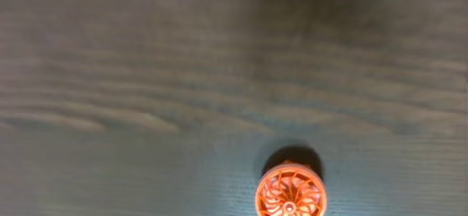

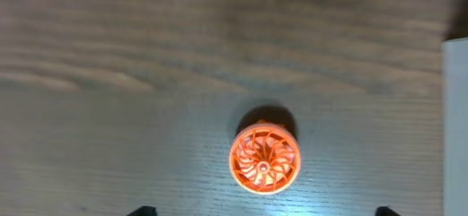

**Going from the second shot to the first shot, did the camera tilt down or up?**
Up

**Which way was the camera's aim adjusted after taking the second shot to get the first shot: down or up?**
Up

